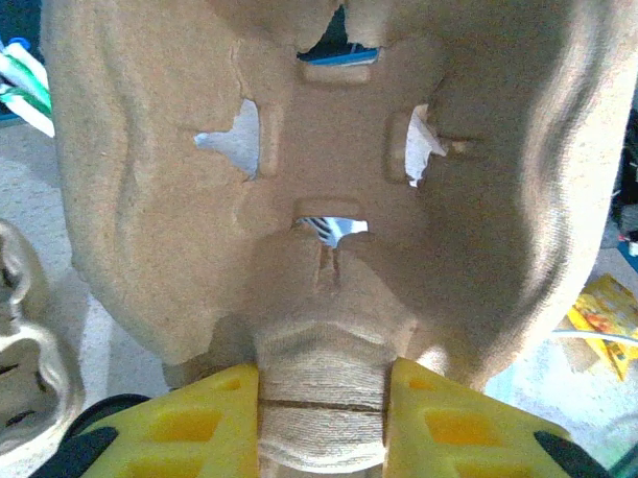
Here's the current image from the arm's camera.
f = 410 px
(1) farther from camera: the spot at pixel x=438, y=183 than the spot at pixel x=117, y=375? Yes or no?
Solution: No.
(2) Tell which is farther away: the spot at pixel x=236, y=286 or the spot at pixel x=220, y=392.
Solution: The spot at pixel x=236, y=286.
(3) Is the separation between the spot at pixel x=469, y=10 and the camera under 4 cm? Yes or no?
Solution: No.
